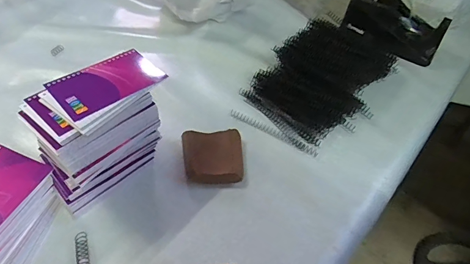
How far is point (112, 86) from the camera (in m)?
0.43
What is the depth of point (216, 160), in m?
0.50
